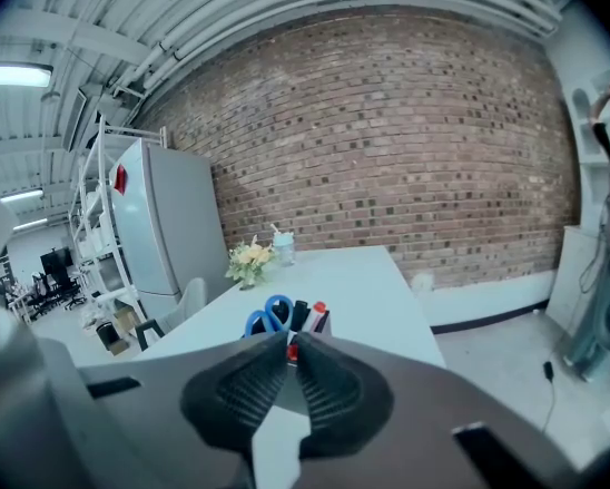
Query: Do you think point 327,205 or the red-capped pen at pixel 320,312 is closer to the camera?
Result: the red-capped pen at pixel 320,312
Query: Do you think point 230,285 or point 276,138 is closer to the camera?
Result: point 276,138
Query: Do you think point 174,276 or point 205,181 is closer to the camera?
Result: point 174,276
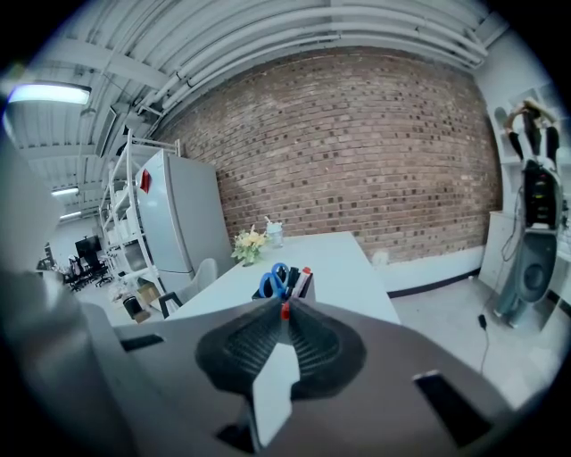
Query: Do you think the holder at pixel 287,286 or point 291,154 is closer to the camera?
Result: the holder at pixel 287,286
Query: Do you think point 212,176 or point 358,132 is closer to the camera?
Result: point 358,132
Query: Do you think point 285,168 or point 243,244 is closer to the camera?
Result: point 243,244
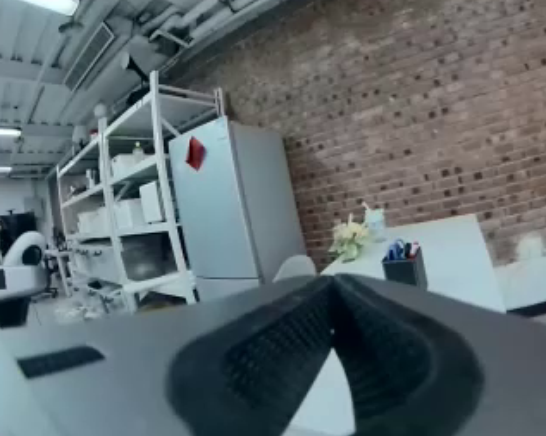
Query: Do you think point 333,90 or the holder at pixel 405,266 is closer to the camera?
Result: the holder at pixel 405,266
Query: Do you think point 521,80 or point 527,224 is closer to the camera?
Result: point 521,80
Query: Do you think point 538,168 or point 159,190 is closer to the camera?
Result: point 538,168
